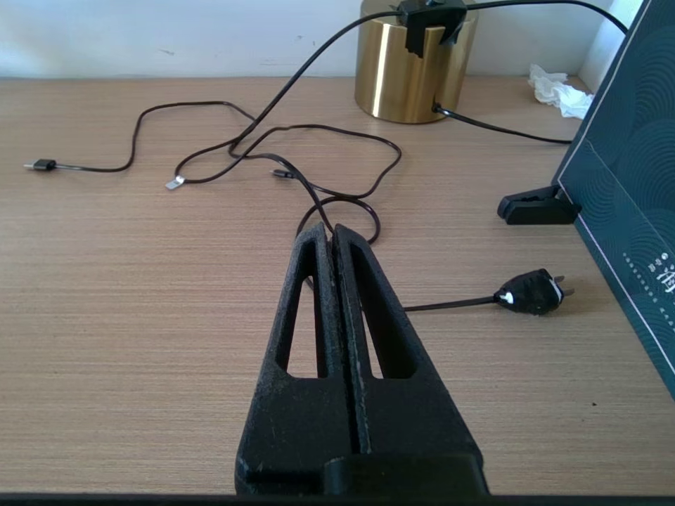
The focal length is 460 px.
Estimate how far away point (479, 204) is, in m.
0.419
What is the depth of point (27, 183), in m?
0.441
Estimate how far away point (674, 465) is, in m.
0.266
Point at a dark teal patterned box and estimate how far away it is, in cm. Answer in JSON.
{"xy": [650, 166], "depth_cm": 31.6}
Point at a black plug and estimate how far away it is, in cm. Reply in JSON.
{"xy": [531, 294], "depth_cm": 33.0}
